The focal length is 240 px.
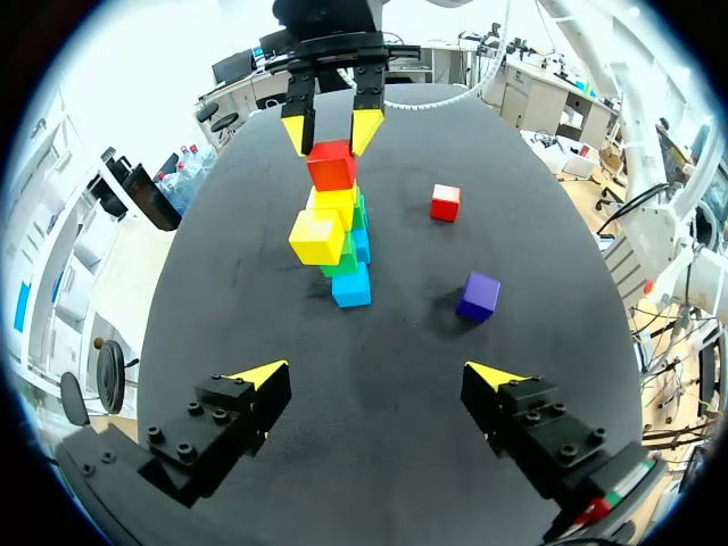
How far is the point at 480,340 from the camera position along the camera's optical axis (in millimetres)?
199

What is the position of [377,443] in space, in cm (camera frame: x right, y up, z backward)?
(0.2, -13.7, -16.5)

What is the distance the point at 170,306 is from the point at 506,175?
0.54 metres

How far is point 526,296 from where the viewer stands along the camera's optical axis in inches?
8.41

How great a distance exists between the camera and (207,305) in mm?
243

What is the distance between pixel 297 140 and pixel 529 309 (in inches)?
10.43

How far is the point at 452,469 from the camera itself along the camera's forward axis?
14.5 cm

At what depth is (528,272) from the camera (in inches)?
8.90

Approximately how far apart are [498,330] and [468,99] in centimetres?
60.7

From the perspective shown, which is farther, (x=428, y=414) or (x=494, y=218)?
(x=494, y=218)

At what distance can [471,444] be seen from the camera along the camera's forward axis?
154mm

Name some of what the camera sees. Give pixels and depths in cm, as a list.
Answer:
- purple cube (479, 294): 18.9 cm
- loose red cube (446, 201): 24.4 cm

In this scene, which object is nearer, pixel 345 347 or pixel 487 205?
pixel 345 347

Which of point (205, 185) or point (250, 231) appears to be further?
point (205, 185)

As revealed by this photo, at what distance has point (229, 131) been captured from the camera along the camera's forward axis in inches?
74.67

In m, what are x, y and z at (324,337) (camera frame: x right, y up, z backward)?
(-0.047, -0.055, -0.215)

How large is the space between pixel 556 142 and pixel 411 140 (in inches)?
75.82

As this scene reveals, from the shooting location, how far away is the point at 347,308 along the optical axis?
0.745 feet
